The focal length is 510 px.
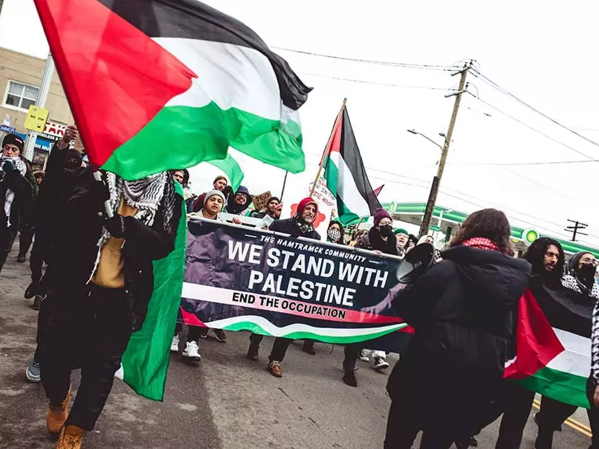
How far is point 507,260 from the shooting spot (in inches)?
103

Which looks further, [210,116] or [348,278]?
[348,278]

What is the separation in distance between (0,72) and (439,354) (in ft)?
108

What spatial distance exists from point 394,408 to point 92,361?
176 cm

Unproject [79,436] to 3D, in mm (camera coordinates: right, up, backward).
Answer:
(-1239, -1197, -2882)

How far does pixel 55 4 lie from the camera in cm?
257

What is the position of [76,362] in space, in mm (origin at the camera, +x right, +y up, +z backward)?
(-1360, -845, -3124)

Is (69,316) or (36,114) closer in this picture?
(69,316)

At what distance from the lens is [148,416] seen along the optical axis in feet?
12.6

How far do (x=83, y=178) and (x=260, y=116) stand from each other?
47.1 inches

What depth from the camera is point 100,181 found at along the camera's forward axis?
2.79 metres

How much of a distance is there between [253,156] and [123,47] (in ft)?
3.52

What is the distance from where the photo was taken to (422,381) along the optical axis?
2.68m

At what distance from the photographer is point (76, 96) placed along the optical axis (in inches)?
100

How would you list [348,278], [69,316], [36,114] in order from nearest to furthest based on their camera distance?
[69,316]
[348,278]
[36,114]

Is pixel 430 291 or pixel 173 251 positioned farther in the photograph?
pixel 173 251

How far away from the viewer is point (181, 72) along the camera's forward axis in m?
3.04

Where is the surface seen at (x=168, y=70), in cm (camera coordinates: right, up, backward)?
(-77, 90, -299)

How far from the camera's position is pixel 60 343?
3090 mm

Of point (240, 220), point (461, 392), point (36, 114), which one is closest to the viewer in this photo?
point (461, 392)

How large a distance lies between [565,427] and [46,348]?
6.07 meters

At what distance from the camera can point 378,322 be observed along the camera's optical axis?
602 centimetres

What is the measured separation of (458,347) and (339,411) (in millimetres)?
2619
